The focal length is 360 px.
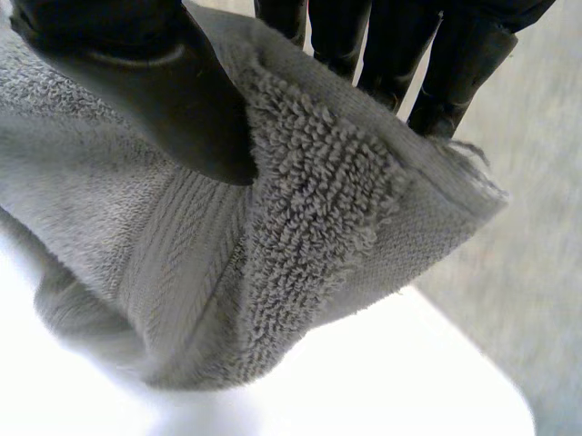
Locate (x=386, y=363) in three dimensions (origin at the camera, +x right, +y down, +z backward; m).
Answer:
(0.127, 0.191, -0.457)

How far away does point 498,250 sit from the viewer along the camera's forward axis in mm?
577

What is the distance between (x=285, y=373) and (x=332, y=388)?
0.06m

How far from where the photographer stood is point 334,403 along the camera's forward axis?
0.40 meters

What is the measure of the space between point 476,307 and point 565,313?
0.12 metres

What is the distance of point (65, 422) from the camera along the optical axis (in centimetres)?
29.8

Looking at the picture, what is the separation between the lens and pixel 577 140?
0.50 meters

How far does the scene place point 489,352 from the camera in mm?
609

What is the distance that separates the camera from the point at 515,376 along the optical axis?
0.59m

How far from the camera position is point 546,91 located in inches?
20.11

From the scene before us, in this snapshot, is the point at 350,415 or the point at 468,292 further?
the point at 468,292

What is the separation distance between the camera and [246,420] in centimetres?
36.0

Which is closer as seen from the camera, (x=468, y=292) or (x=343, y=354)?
(x=343, y=354)

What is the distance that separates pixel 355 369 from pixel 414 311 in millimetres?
211

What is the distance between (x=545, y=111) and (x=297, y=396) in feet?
1.71

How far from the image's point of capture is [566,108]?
0.50m

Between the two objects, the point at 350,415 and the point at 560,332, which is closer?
the point at 350,415

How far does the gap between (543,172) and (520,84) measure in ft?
0.44

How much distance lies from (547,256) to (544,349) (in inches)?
6.02

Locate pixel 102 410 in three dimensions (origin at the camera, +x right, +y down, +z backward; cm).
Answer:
(-16.5, 17.4, -31.5)

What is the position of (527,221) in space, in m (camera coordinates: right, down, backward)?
(0.371, 0.009, -0.549)
